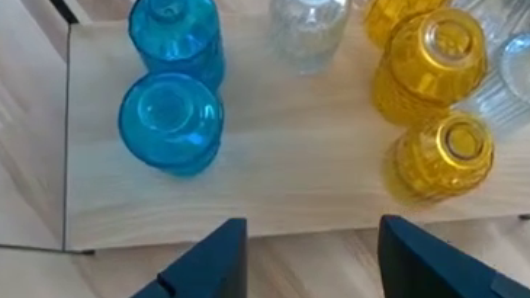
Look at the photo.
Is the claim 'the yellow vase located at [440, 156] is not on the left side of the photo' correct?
Yes.
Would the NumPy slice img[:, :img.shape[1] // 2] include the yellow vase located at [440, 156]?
No.
